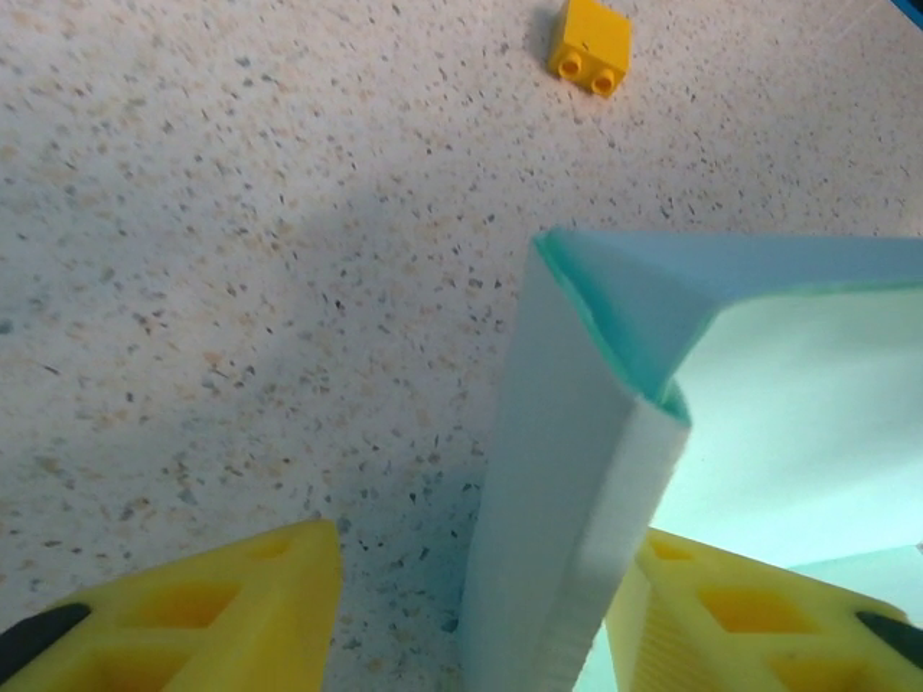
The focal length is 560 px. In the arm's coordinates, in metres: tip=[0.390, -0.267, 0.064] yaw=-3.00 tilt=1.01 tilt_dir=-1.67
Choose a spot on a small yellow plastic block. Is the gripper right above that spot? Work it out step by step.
Small yellow plastic block: pixel (592, 42)
Going straight down, the gripper lands at: (469, 551)
Gap right in the image ≈ 0.064 m
Gap up in the image ≈ 0.209 m
Image right, in the arm's axes = (cos(yaw), sin(yaw)) = (cos(-3.00), sin(-3.00)) = (-0.990, -0.141)
Image up, in the arm's axes = (-sin(yaw), cos(yaw)) = (0.141, -0.990)
Move = gap right · image right + gap up · image up = 0.064 · (-0.990, -0.141) + 0.209 · (0.141, -0.990) = (-0.034, -0.216) m
Goal = tip + move = (0.390, -0.267) + (-0.034, -0.216) = (0.356, -0.483) m
Distance to move = √((-0.034)² + (-0.216)²) = 0.219 m
Lined up (within 0.02 m)? 0.219 ≥ 0.02, so no
